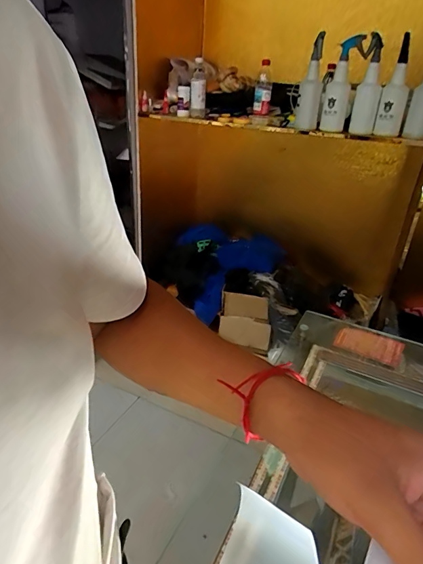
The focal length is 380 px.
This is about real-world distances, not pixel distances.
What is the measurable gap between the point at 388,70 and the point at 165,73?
37.87 inches

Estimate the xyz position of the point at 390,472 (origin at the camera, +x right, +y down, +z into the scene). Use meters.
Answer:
(0.095, 0.100, 0.203)

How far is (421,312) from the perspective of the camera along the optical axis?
6.165 feet

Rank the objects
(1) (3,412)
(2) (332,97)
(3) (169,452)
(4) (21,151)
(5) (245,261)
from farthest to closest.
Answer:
(5) (245,261) > (3) (169,452) > (2) (332,97) > (4) (21,151) > (1) (3,412)

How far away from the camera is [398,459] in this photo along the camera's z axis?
20.9 cm

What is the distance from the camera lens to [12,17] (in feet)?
0.62

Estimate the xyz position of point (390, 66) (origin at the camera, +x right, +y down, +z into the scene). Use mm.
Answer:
(647, -780, 1391)

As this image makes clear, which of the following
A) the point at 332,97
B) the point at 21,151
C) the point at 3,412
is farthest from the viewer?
the point at 332,97

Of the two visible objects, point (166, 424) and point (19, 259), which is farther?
point (166, 424)

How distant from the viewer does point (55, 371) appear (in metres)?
0.20

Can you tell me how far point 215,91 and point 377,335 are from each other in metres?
1.43

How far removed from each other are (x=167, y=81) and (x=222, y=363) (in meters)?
1.78

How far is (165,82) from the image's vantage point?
1.78 m

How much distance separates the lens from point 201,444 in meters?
1.68

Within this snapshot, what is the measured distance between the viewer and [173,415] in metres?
1.76

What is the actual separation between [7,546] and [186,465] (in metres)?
1.59

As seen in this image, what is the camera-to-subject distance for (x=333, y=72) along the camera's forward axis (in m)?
1.45

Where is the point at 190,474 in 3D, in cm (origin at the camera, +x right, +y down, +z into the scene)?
(-8.9, 79.9, 159.1)

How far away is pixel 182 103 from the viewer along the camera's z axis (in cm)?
163.3

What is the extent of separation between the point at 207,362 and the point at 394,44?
1561mm

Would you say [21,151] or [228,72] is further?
[228,72]

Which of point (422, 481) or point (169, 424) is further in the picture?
point (169, 424)

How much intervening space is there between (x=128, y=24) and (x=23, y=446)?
5.699 feet
